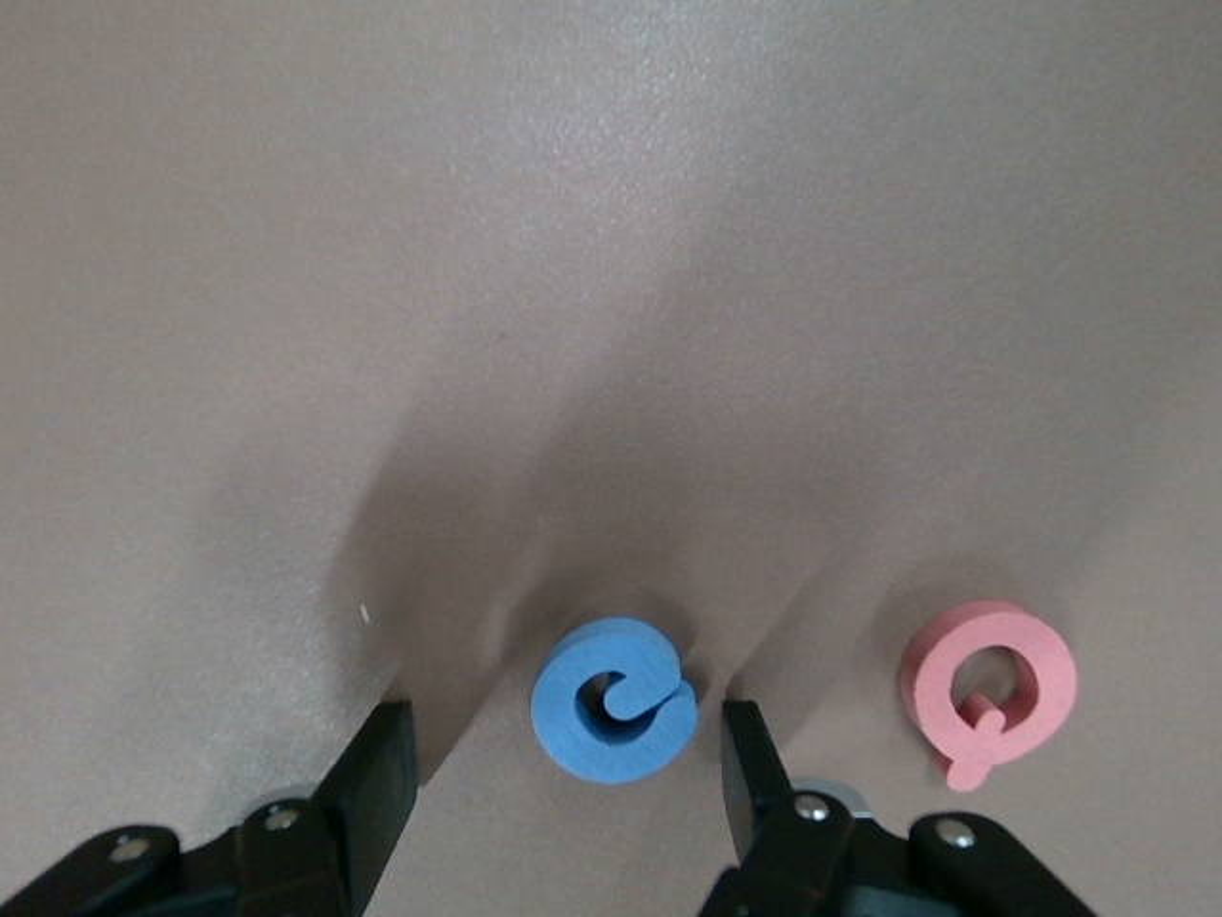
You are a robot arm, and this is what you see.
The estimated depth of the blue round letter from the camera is 145 mm.
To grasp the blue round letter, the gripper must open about 32 mm.
